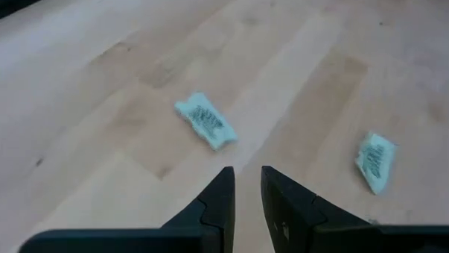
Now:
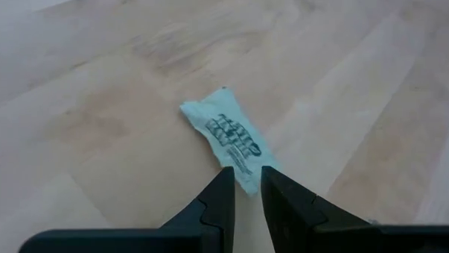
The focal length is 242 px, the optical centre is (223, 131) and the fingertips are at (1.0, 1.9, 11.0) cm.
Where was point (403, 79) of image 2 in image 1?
[320, 60]
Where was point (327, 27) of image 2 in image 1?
[264, 35]
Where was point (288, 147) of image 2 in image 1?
[239, 119]
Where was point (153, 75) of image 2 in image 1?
[155, 90]
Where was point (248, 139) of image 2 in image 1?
[214, 118]
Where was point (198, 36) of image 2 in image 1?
[178, 60]
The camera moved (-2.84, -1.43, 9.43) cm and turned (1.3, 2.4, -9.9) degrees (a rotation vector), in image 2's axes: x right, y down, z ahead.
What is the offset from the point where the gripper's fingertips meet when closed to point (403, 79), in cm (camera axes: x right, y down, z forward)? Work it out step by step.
Match in image 1: (320, 60)
Lens distortion: small
With the camera's turn undone = (320, 60) rotated by (-1.3, -2.4, 9.9) degrees = (318, 83)
Parallax in x = 318 - 403 = -85 px
Pixels from centre = 318 - 223 = 95 px
Depth = (focal length × move right - pixels from centre × move ahead) / parallax = (242 × (-2.84) - 95 × 9.43) / (-85) = (-687.28 - 895.85) / (-85) = -1583.13 / (-85) = 18.6 cm
Right of the camera ≈ 14.0 cm
Down from the camera ≈ -4.1 cm
From the fingertips = (right, down, depth) - fingertips = (14.0, -4.1, 18.6) - (1.0, 1.9, 11.0) = (13.0, -6.0, 7.6) cm
Between the fingers? no
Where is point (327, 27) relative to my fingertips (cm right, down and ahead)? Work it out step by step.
Match in image 1: (264, 35)
Lens distortion: small
With the camera's turn undone = (264, 35) rotated by (-1.3, -2.4, 9.9) degrees = (269, 49)
Parallax in x = 269 - 327 = -58 px
Pixels from centre = 269 - 223 = 46 px
Depth = (focal length × move right - pixels from centre × move ahead) / parallax = (242 × (-2.84) - 46 × 9.43) / (-58) = (-687.28 - 433.78) / (-58) = -1121.06 / (-58) = 19.3 cm
Right of the camera = (x - centre x) × depth / focal length = (327 - 223) × 19.3 / 242 = 8.3 cm
Down from the camera = (y - centre y) × depth / focal length = (27 - 131) × 19.3 / 242 = -8.3 cm
From the fingertips = (right, down, depth) - fingertips = (8.3, -8.3, 19.3) - (1.0, 1.9, 11.0) = (7.3, -10.2, 8.3) cm
Between the fingers? no
